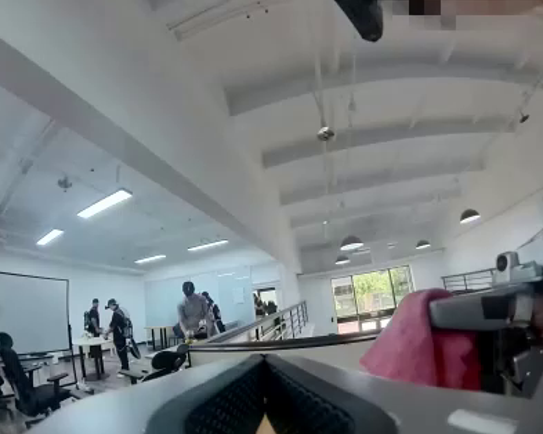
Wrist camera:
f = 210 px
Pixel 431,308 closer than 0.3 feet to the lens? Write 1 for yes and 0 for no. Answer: 0
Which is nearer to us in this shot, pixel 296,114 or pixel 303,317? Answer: Pixel 296,114.
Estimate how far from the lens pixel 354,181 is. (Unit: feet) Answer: 16.7 feet.
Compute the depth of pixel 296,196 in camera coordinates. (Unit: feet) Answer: 17.6 feet.
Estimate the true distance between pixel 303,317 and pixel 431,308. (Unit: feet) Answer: 21.5 feet.
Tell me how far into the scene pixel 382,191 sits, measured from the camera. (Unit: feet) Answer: 17.6 feet.
